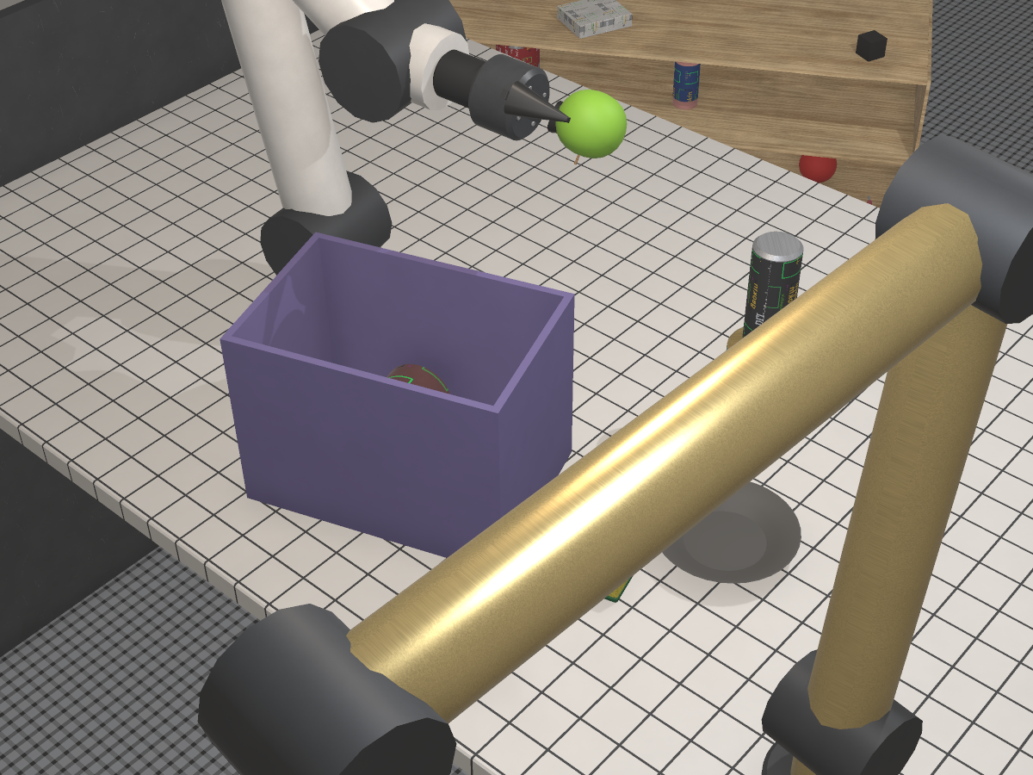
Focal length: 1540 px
The can seen at [771, 276] lies at roughly 1.60 metres from the camera.
The straight-line distance between the plate seen at [740, 539] and the can seen at [771, 276] is 0.28 metres.
In this image, the depth of the plate seen at [740, 539] is roughly 1.60 metres.
